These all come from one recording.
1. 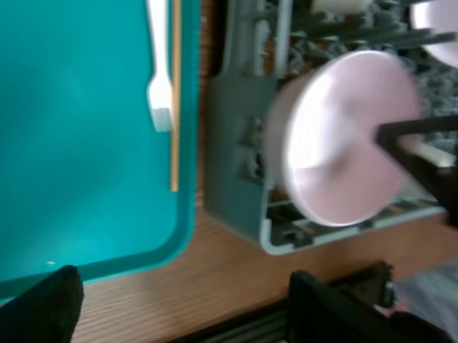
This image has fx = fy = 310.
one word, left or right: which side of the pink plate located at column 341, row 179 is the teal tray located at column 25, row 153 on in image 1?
Left
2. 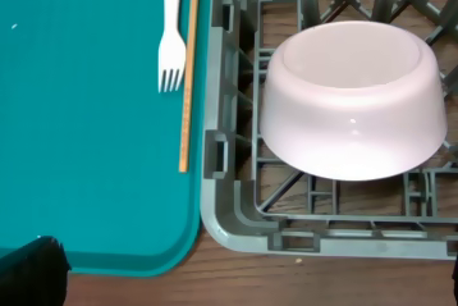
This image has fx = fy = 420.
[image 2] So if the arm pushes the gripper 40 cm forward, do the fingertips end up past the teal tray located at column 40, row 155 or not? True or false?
True
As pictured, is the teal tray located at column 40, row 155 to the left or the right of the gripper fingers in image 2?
Left
